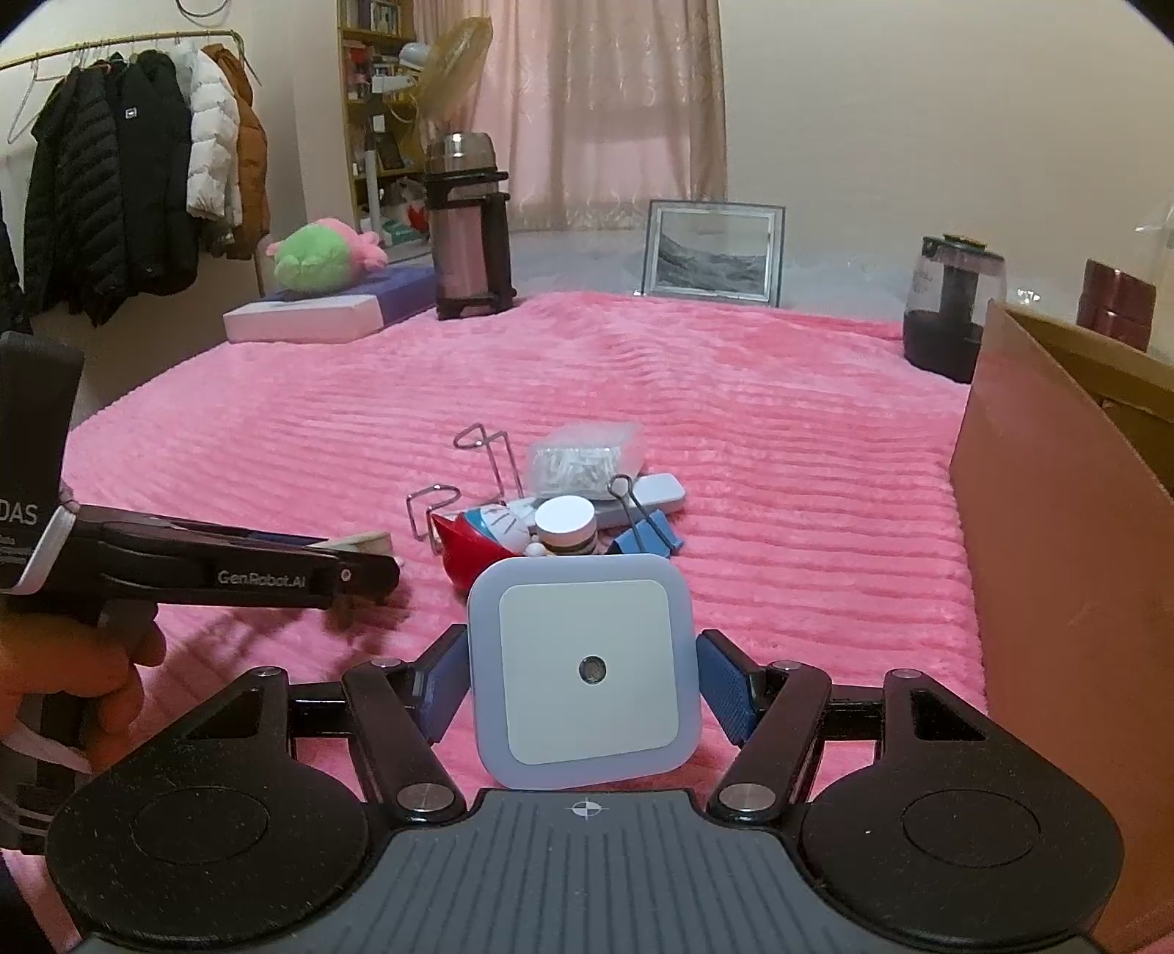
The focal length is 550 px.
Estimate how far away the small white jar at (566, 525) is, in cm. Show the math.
True size ≈ 3.0 cm
Edge pixels: (536, 525), (596, 525)
Apparent size = 596 - 536 = 60 px
Depth = focal length · true size / apparent size = 550 · 3.0 / 60 = 27.5 cm
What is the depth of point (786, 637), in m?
0.228
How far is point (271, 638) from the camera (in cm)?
24.2
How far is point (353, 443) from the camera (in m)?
0.431
